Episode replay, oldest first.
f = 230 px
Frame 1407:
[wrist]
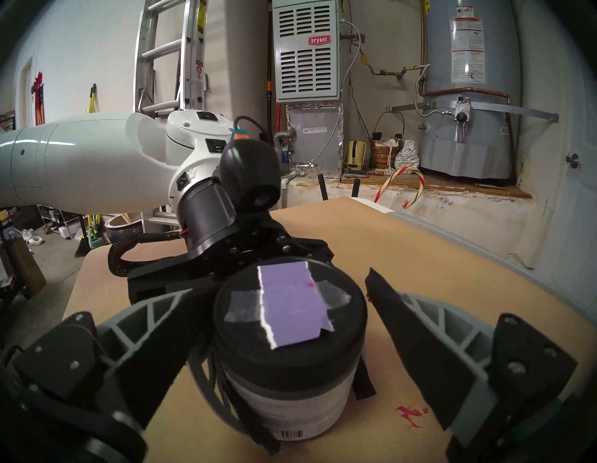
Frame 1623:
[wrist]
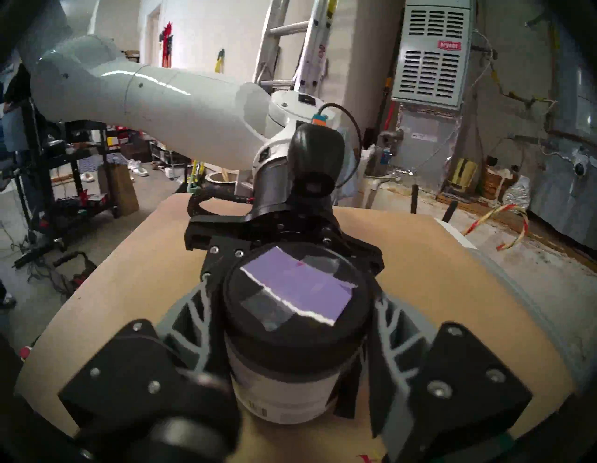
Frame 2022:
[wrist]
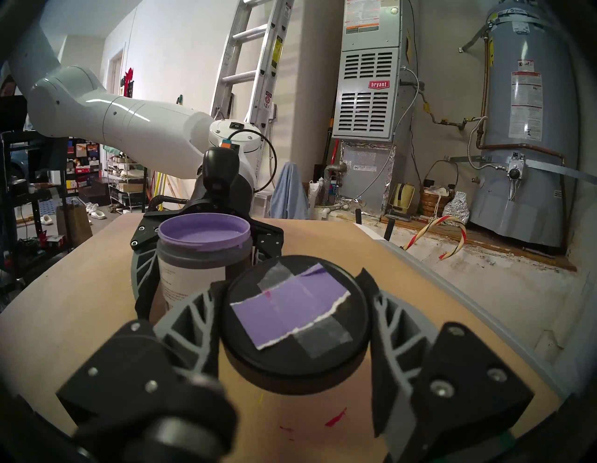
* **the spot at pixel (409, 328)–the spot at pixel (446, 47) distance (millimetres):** 2283
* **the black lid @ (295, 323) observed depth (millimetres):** 89
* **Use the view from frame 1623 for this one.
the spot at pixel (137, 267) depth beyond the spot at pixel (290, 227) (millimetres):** 57
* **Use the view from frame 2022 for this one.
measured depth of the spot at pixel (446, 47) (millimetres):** 1443
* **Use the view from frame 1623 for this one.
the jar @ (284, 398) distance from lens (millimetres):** 92
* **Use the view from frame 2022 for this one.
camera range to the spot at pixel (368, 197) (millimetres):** 1460
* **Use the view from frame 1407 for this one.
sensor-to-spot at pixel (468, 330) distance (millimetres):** 65
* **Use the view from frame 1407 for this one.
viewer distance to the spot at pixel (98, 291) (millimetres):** 214
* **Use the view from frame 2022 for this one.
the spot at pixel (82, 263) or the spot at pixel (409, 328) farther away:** spot at pixel (82, 263)
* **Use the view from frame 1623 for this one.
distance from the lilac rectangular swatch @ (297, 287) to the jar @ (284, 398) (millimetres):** 50
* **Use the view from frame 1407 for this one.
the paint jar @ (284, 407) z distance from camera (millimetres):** 82
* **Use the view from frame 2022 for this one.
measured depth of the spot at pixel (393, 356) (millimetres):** 68
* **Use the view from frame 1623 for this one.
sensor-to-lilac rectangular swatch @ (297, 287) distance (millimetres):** 99
